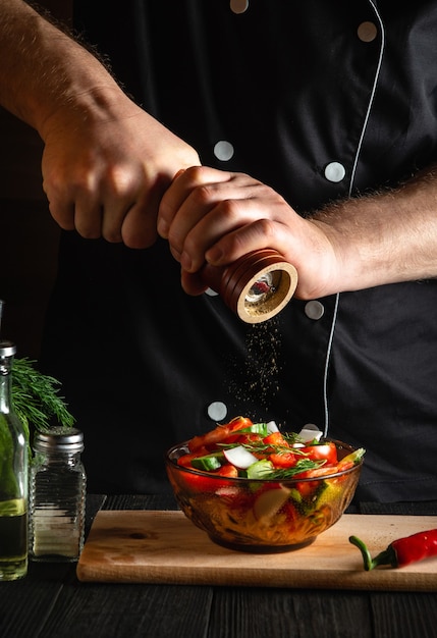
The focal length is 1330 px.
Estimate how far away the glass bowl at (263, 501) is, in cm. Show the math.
Opposite edges: (167, 472), (354, 493)
True size ≈ 15.0 cm
Apparent size = sqrt((354 - 167)^2 + (493 - 472)^2) = 188 px
Distance from the camera = focal length * true size / apparent size = 1330 * 15.0 / 188 = 106.1 cm
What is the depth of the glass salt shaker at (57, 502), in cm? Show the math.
Opposite edges: (57, 427), (57, 560)
True size ≈ 10.8 cm
Apparent size = 560 - 427 = 133 px
Distance from the camera = focal length * true size / apparent size = 1330 * 10.8 / 133 = 108.0 cm
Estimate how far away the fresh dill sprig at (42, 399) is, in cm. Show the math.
Opposite edges: (19, 358), (47, 428)
True size ≈ 6.9 cm
Apparent size = sqrt((47 - 19)^2 + (428 - 358)^2) = 75 px
Distance from the camera = focal length * true size / apparent size = 1330 * 6.9 / 75 = 122.4 cm
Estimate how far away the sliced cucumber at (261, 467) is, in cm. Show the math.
Opposite edges: (246, 472), (273, 466)
True size ≈ 2.2 cm
Apparent size = sqrt((273 - 246)^2 + (472 - 466)^2) = 28 px
Distance from the camera = focal length * true size / apparent size = 1330 * 2.2 / 28 = 104.5 cm
